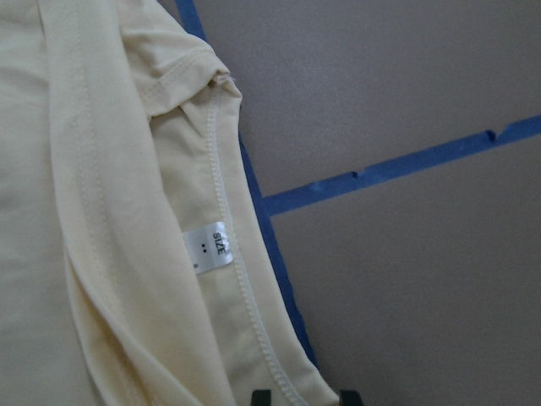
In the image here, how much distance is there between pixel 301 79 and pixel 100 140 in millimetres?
108

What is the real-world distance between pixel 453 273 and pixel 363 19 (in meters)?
0.149

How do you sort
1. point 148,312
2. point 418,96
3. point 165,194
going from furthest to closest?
point 418,96
point 165,194
point 148,312

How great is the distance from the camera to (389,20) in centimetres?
22.6

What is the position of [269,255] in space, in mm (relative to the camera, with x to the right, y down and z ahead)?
(-1, 25, 181)

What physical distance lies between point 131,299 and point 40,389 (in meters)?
0.051

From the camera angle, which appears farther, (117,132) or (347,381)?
(117,132)

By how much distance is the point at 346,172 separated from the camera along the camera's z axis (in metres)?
0.195

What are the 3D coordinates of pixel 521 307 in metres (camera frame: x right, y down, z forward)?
(0.111, 0.047, 0.173)

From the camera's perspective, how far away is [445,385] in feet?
0.532

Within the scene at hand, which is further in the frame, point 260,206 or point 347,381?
point 260,206

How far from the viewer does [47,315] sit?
16.8 centimetres

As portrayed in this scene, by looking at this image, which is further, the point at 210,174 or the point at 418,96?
the point at 418,96

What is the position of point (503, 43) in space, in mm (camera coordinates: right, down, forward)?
(132, -90, 222)

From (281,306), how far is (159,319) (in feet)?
0.166

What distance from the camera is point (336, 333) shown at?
0.555 ft

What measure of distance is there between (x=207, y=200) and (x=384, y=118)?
0.101 meters

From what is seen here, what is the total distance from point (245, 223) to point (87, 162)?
7.8 centimetres

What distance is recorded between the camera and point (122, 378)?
0.154 m

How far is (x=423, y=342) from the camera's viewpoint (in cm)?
16.8

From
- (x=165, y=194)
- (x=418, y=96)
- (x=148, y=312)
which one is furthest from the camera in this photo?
(x=418, y=96)

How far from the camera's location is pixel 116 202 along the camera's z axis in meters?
0.174

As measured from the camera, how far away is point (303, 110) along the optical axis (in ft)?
0.677
